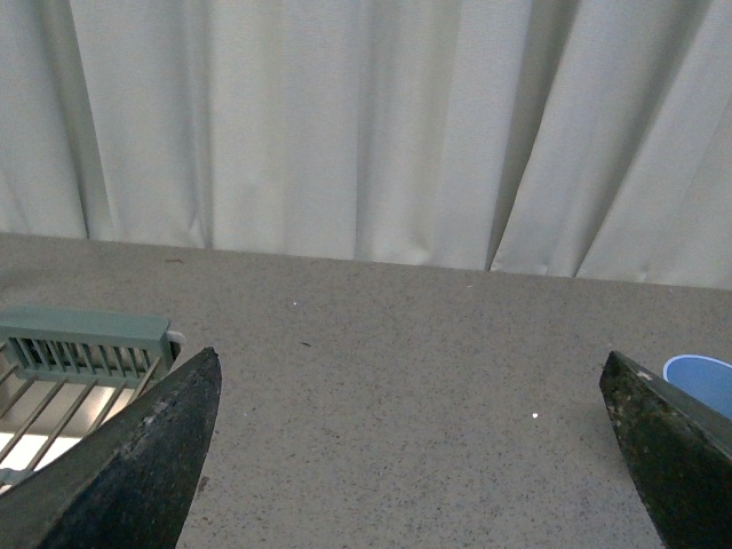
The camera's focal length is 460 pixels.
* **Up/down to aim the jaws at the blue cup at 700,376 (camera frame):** down
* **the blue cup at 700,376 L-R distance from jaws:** 28cm to the right
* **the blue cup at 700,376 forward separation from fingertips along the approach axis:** 22cm
